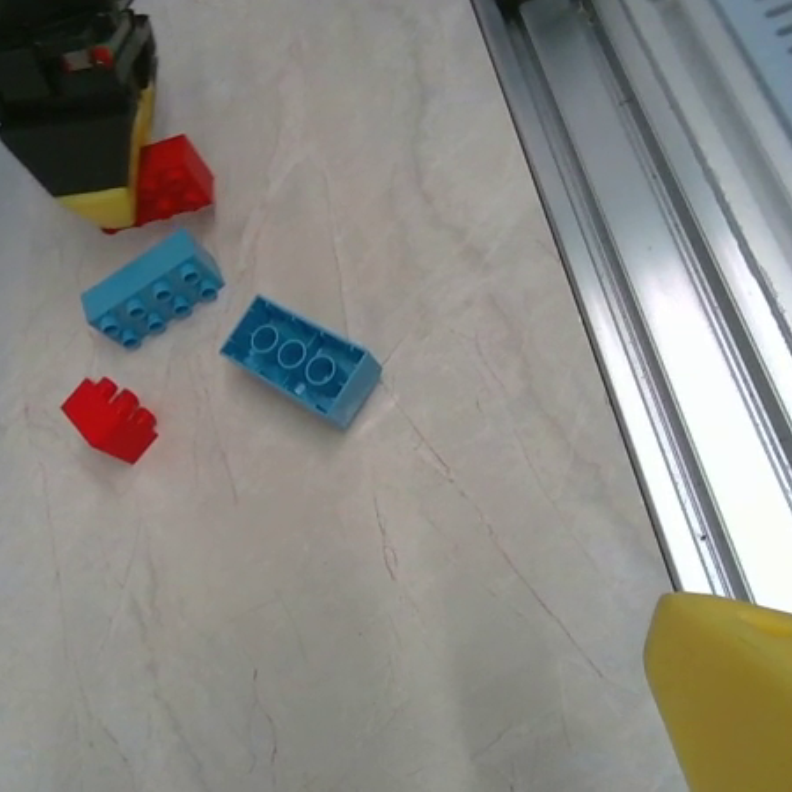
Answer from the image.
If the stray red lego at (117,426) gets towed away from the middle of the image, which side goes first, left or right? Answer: left
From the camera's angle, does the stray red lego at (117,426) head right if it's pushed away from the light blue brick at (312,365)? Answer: no
